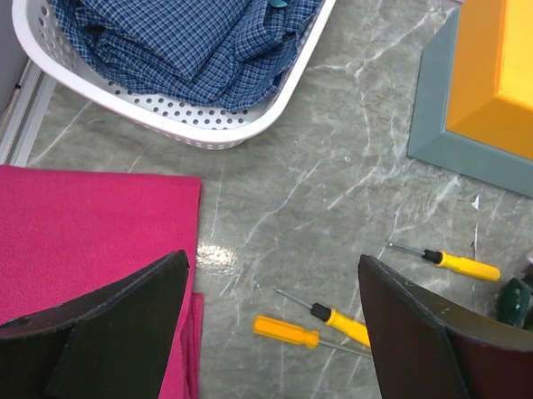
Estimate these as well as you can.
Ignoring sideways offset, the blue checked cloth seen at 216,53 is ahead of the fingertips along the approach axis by 29.0 centimetres.
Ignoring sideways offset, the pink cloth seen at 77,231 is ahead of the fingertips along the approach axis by 10.9 centimetres.
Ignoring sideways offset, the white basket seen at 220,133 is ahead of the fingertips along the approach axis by 16.3 centimetres.
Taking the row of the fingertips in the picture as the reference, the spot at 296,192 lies above it.
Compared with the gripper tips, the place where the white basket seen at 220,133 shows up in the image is higher.
